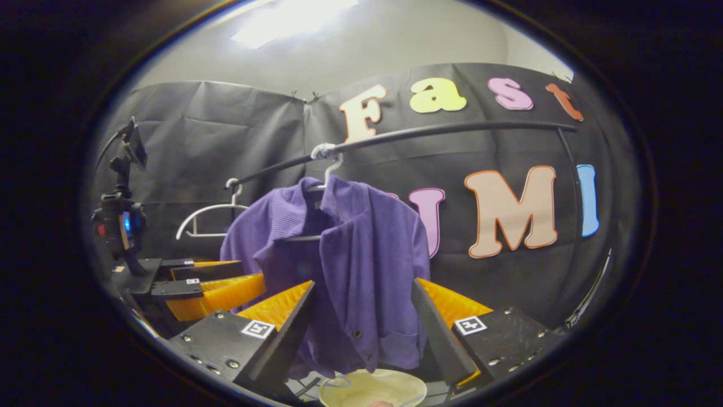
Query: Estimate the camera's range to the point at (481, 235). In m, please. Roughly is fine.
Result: 0.46m
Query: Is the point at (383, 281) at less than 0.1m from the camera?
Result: no
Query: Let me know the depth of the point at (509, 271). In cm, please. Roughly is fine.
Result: 39cm
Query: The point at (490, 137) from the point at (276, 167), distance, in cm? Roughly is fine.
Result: 66cm
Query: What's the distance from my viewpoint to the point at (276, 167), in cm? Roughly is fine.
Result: 38cm
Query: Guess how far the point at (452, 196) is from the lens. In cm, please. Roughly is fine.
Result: 51cm
